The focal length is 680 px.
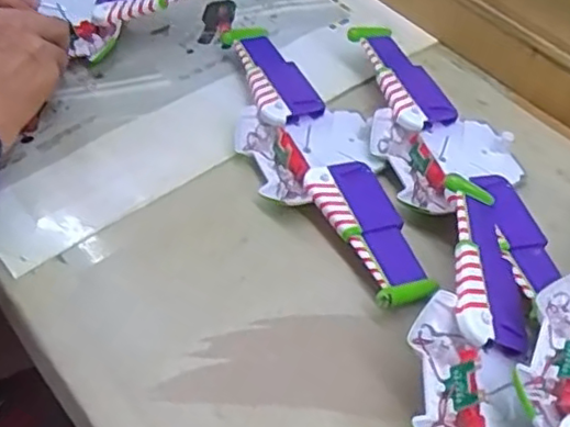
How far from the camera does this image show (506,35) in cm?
56.6

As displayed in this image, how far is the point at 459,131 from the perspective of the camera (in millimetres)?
537

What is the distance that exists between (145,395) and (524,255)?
25.8cm

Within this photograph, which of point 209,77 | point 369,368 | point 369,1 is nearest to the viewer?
point 369,368

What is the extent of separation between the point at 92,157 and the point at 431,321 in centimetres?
30.5

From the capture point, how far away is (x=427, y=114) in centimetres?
52.8

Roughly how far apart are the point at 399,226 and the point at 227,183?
136 millimetres

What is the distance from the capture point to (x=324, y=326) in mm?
448

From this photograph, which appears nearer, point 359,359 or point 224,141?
point 359,359

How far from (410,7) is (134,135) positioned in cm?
29.5

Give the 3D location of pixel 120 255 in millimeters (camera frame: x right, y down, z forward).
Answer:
(-113, 28, 482)

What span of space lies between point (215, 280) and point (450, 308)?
161 mm

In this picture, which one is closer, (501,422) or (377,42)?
(501,422)

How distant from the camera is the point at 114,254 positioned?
19.05 inches

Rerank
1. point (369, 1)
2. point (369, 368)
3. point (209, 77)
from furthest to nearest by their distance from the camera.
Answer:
point (369, 1) → point (209, 77) → point (369, 368)

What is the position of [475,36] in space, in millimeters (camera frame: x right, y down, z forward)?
(172, -160, 597)

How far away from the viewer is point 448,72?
23.71 inches

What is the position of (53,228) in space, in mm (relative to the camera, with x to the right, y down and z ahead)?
(-165, 10, 500)

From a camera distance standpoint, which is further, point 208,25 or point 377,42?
point 208,25

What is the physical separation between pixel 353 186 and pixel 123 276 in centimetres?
17.1

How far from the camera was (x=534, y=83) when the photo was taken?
562 mm

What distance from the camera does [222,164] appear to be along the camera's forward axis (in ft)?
1.76

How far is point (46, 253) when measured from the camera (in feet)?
1.61
